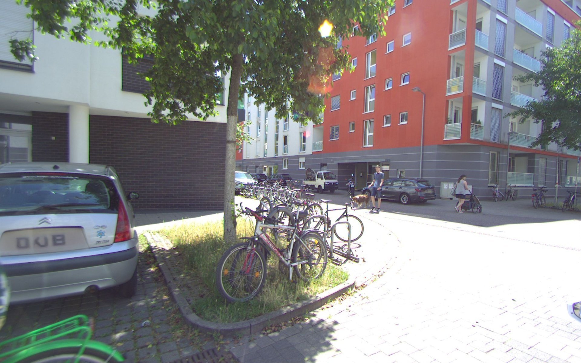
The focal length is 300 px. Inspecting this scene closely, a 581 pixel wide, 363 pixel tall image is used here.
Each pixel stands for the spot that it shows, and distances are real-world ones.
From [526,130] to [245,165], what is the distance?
36416mm

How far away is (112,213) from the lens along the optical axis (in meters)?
3.24

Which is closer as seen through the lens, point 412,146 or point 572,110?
point 572,110

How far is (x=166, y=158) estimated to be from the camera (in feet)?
33.7

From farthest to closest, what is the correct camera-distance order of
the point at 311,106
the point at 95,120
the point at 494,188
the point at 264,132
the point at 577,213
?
1. the point at 264,132
2. the point at 494,188
3. the point at 577,213
4. the point at 95,120
5. the point at 311,106

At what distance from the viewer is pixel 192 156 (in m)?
10.4

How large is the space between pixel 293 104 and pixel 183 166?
7.50 m

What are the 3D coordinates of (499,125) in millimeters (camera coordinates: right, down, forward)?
(14545, -3902, 21007)

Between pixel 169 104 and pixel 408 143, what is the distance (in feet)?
63.9

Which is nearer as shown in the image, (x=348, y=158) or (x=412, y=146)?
(x=412, y=146)

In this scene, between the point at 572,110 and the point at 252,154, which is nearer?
the point at 572,110

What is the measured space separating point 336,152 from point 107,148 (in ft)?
71.8

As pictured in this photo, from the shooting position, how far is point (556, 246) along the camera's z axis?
256 inches

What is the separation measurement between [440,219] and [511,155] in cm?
2032

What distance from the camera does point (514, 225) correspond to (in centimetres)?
912

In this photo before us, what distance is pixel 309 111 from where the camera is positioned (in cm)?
419

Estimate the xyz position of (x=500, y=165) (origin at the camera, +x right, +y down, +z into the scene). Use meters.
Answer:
(14.92, -1.28, 21.45)

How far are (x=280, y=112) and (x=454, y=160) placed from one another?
17.2 metres

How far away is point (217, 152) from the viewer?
10.6 m

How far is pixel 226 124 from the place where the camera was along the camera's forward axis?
516 centimetres

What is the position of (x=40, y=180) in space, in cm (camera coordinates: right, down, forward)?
(-110, -1, 130)

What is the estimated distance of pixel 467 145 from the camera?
1981 centimetres

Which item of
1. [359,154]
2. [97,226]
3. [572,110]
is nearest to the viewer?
[97,226]
